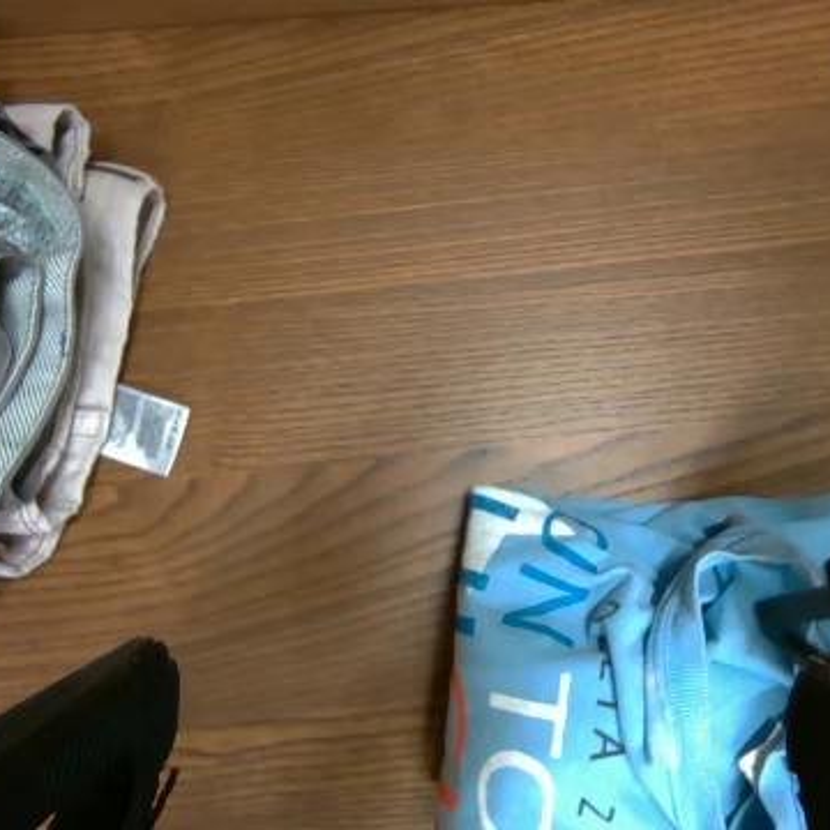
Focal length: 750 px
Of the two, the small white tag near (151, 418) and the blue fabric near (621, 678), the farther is the small white tag.
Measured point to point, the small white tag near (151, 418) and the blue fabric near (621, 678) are 26 centimeters apart.
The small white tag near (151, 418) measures 4 centimeters across.
